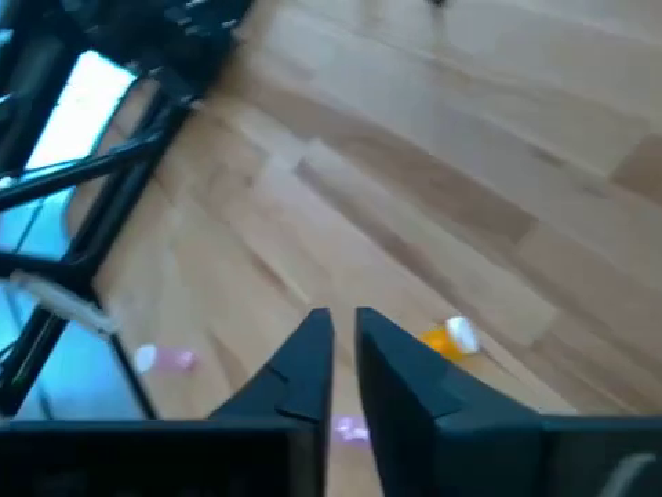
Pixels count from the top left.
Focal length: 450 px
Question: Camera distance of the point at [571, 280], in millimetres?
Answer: It's 311 mm away.

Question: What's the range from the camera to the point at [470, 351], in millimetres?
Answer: The depth is 329 mm.

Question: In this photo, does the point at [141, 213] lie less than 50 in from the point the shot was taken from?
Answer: Yep

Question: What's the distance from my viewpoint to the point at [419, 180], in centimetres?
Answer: 38.8 cm from the camera.

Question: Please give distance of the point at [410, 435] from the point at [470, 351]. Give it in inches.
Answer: Around 10.9 in, point to point.

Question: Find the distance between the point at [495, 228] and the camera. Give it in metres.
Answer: 0.345 m, roughly.

